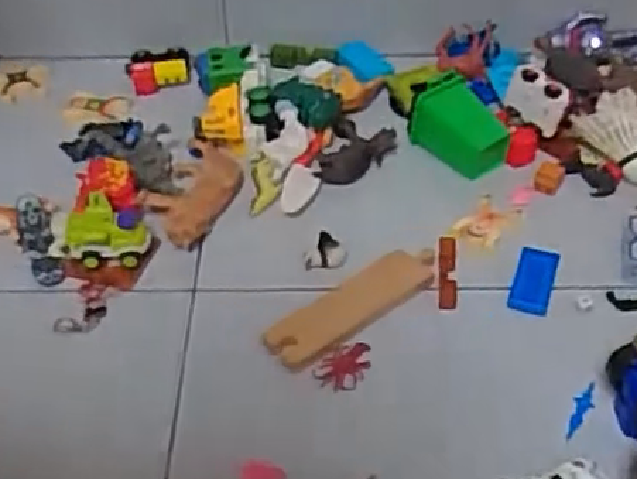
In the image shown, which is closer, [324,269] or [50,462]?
[50,462]

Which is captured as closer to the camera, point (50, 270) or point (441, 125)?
point (50, 270)

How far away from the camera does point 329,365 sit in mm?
686

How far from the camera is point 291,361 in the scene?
690mm

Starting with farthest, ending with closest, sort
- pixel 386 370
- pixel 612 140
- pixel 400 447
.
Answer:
pixel 612 140 → pixel 386 370 → pixel 400 447

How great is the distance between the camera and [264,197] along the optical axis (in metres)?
0.818

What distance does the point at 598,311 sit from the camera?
0.721 metres

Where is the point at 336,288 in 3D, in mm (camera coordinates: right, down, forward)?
(15, 40, 738)

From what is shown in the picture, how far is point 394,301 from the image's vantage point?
2.384ft

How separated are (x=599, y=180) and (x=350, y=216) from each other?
231mm

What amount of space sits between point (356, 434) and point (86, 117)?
45.3 cm

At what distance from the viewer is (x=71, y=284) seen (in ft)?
2.484

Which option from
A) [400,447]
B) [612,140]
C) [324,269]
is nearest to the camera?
[400,447]

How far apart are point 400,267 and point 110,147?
0.297 meters

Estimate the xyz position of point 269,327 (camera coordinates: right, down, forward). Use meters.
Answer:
(-0.038, 0.068, 0.709)

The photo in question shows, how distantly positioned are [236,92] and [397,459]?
40.0 centimetres

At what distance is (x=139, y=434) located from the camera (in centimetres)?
65.6

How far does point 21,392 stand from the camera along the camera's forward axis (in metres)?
0.685

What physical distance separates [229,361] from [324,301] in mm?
89

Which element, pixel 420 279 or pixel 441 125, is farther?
pixel 441 125

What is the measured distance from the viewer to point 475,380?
67.4cm

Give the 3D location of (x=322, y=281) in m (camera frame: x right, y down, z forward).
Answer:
(0.004, 0.035, 0.752)

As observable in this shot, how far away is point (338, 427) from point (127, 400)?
0.517 feet
